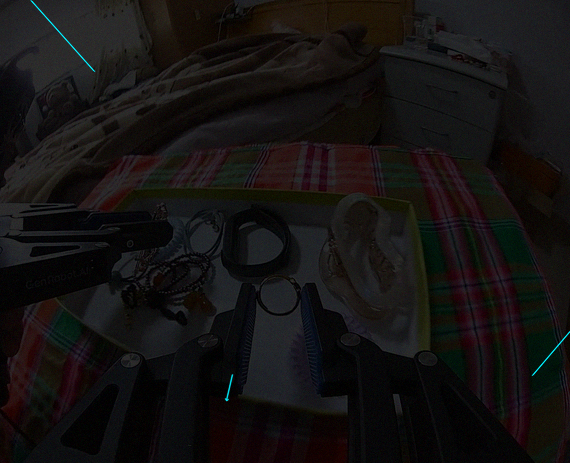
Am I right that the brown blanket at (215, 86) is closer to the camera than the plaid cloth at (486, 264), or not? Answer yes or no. no
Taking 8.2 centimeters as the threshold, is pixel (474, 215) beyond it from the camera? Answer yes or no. yes
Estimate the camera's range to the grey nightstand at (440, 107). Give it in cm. 58.7 centimeters
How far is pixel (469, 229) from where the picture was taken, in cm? 19.0 centimeters
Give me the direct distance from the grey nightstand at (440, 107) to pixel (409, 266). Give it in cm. 68.3 centimeters
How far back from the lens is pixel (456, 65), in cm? 47.2 centimeters
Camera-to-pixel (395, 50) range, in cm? 57.6 centimeters
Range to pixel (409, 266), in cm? 16.6 centimeters
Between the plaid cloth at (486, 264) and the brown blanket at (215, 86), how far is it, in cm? 61.8 centimeters
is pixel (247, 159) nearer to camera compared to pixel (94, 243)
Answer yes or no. no
